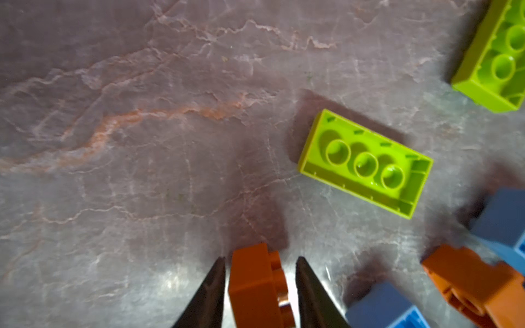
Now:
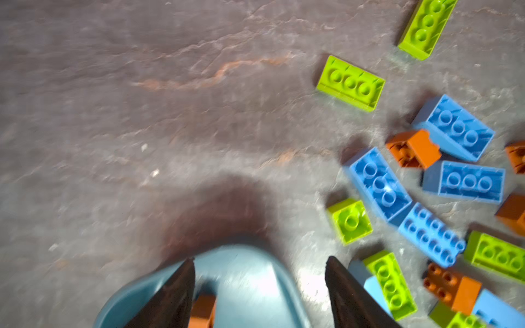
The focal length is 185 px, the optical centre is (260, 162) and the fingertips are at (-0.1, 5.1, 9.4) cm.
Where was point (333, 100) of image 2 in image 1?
[330, 188]
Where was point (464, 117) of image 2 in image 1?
out of view
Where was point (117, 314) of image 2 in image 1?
out of view
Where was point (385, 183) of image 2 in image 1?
out of view
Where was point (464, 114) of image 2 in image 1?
out of view
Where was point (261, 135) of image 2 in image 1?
[192, 259]
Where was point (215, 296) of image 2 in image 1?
out of view
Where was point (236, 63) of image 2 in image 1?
[132, 116]
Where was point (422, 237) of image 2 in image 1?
out of view
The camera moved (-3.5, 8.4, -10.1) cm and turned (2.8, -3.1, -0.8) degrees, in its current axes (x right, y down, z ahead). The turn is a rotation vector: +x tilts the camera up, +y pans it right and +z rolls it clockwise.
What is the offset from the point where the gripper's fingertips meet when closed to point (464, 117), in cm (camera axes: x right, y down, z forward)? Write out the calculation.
In image 1: out of view, so can't triangulate
Depth ≈ 18.6 cm
Right of the camera ≈ 20.6 cm
Down from the camera ≈ -4.3 cm
Offset = (right, down, depth) − fingertips = (20.6, -4.3, 18.6) − (-0.1, 5.1, 9.4) = (20.7, -9.4, 9.2) cm
Would closing now pinch that exact spot? no
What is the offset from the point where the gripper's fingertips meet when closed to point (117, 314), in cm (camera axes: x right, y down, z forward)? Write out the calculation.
In image 1: out of view, so can't triangulate
Depth ≈ 14.9 cm
Right of the camera ≈ -11.6 cm
Down from the camera ≈ 11.5 cm
Offset = (right, down, depth) − fingertips = (-11.6, 11.5, 14.9) − (-0.1, 5.1, 9.4) = (-11.5, 6.4, 5.5) cm
Would closing now pinch that exact spot? no
